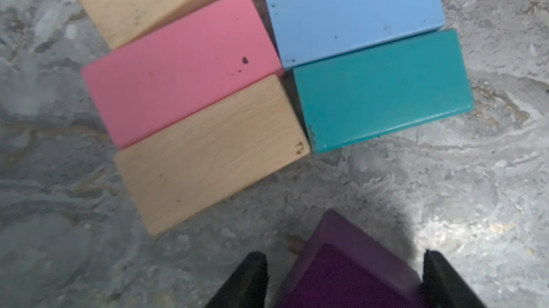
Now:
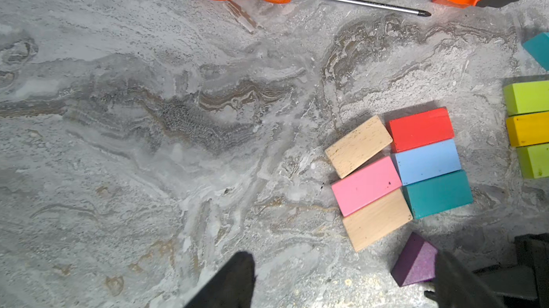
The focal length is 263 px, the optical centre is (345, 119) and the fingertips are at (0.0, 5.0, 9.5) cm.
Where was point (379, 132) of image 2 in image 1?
out of view
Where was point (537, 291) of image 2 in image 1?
out of view
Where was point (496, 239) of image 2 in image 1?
[524, 198]
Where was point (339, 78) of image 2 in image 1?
out of view
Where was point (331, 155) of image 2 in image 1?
out of view
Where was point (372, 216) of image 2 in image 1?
[197, 145]
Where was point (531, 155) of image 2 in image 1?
out of view
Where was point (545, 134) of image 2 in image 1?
out of view
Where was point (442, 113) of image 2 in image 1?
out of view
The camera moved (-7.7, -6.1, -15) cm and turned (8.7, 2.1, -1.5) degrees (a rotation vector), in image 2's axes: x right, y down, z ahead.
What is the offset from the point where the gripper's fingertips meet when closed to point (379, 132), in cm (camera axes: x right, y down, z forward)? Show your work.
Match in image 1: out of view, so can't triangulate
Depth ≈ 24.7 cm
Right of the camera = (x - centre x) × depth / focal length = (379 - 345) × 24.7 / 263 = 3.2 cm
Down from the camera = (y - centre y) × depth / focal length = (132 - 119) × 24.7 / 263 = 1.2 cm
From the fingertips = (right, down, depth) - fingertips = (3.2, 1.2, 24.7) - (0.0, 5.0, 9.5) = (3.2, -3.8, 15.2) cm
Between the fingers? no
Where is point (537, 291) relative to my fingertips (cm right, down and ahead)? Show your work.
Match in image 1: out of view, so can't triangulate
Depth ≈ 18.6 cm
Right of the camera ≈ 13.6 cm
Down from the camera ≈ 11.5 cm
From the fingertips = (right, down, depth) - fingertips = (13.6, 11.5, 18.6) - (0.0, 5.0, 9.5) = (13.6, 6.5, 9.1) cm
Between the fingers? no
